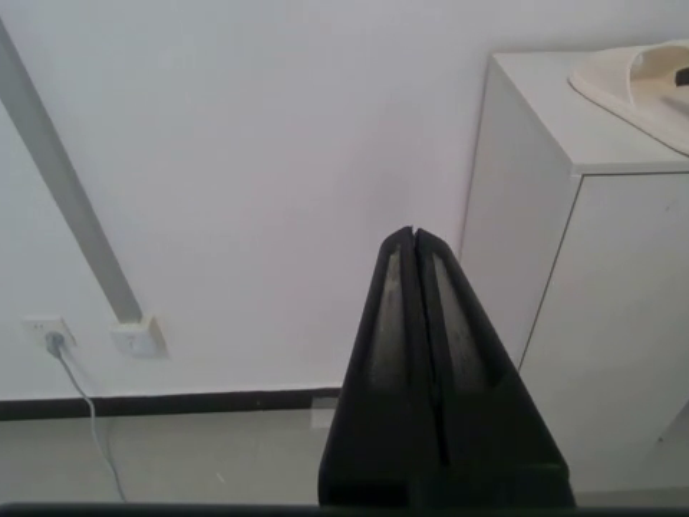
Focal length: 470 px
the cabinet seen at (665,287) z distance from camera: 39.5 cm
